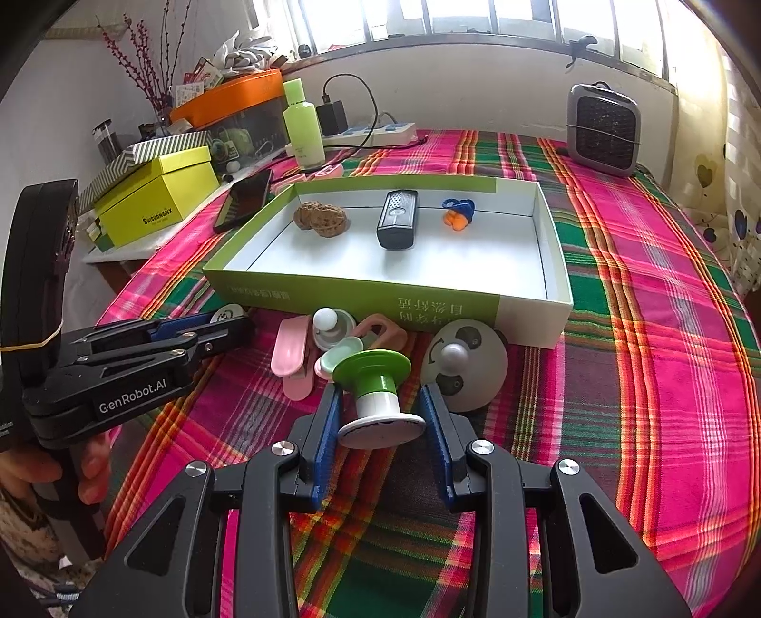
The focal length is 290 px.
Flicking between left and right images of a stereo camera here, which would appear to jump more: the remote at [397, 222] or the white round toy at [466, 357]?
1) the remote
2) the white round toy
2
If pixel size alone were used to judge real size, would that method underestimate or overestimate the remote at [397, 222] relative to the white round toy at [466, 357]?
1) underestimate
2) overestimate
1
